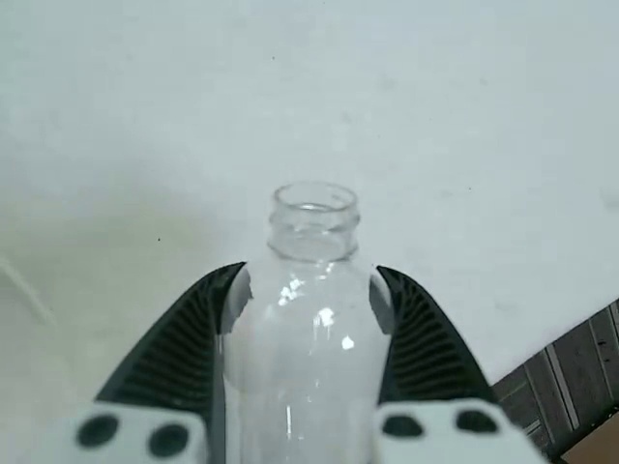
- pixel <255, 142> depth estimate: 17.8 centimeters
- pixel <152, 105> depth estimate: 16.5 centimeters
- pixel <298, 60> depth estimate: 17.8 centimeters
